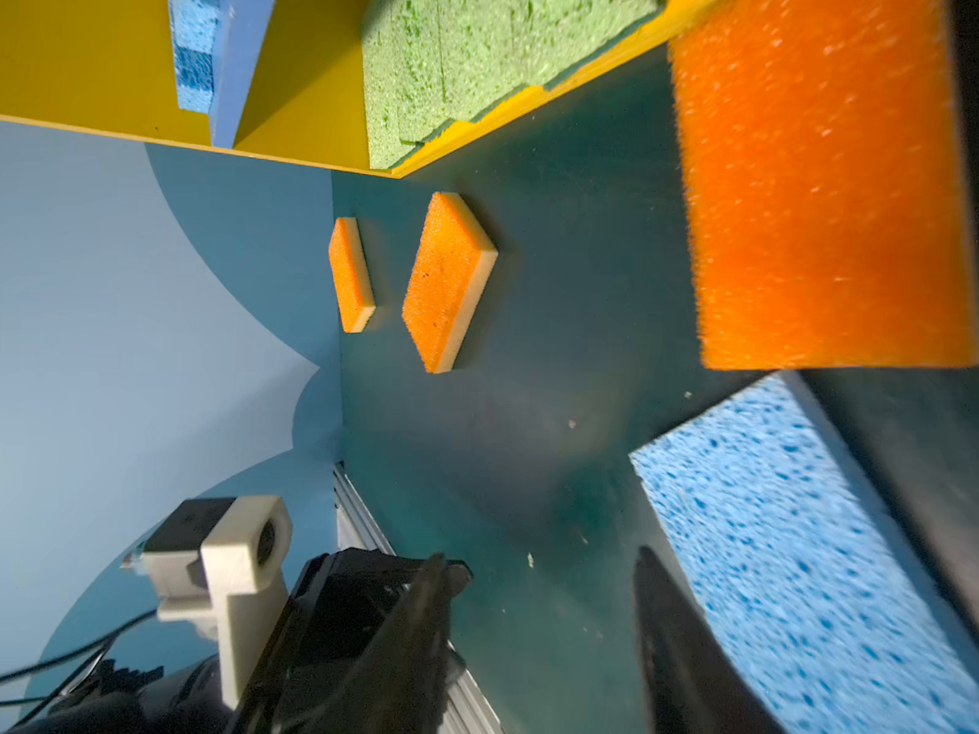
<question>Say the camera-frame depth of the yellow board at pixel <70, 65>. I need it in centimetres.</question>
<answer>25.2 centimeters</answer>
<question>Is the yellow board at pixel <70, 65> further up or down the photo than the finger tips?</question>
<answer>up</answer>
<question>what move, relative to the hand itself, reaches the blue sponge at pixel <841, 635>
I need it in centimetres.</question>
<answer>right 9.7 centimeters / down 4.8 centimeters / forward 1.3 centimeters</answer>
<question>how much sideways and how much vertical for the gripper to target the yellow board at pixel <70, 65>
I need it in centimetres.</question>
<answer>left 28.1 centimeters / up 11.3 centimeters</answer>
